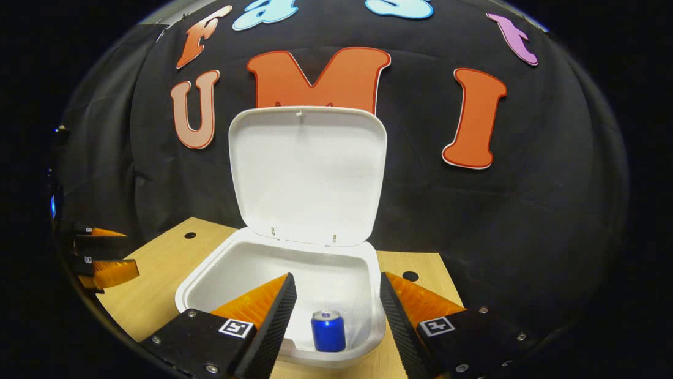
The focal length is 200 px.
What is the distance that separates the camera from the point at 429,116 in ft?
1.243

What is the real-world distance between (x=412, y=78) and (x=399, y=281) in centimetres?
43.5

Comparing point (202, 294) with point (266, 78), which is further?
point (266, 78)

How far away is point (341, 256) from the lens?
239 mm

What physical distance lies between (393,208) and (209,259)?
45.8 cm

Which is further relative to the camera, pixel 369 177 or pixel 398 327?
pixel 369 177

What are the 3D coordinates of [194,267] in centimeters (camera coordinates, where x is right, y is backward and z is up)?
(-45.4, -45.8, -28.1)

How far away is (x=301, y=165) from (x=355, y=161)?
0.062 m

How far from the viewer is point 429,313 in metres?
0.076

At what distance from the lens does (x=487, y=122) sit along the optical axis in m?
0.337

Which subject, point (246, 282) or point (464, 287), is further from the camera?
point (464, 287)

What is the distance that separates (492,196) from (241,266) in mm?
616

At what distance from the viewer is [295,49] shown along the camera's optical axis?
0.350 meters

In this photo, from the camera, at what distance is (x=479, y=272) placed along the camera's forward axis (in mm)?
484

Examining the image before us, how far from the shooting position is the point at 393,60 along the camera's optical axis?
33.1 centimetres

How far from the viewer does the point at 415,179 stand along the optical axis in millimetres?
464

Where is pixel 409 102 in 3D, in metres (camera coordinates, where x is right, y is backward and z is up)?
(0.161, -0.375, 0.219)

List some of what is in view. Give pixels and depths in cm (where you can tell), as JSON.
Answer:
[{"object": "lid", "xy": [308, 174], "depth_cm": 22.1}, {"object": "pop can", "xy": [328, 330]}, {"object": "white garbage bin", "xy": [335, 279], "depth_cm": 26.6}]
